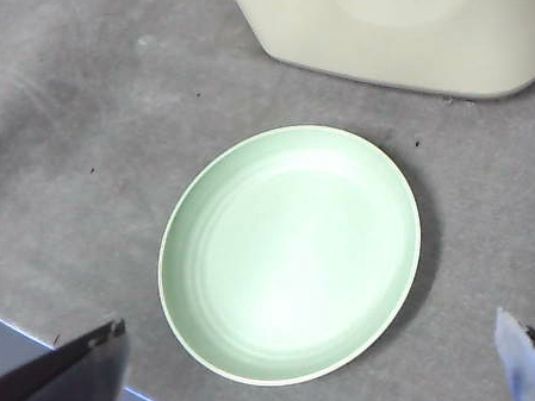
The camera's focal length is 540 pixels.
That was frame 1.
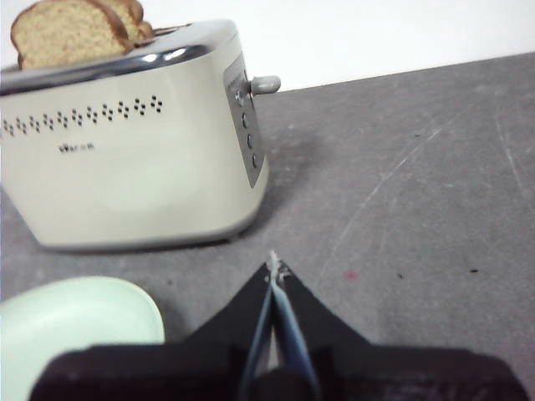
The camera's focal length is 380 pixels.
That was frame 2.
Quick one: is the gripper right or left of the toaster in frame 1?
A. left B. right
A
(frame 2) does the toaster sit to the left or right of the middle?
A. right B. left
B
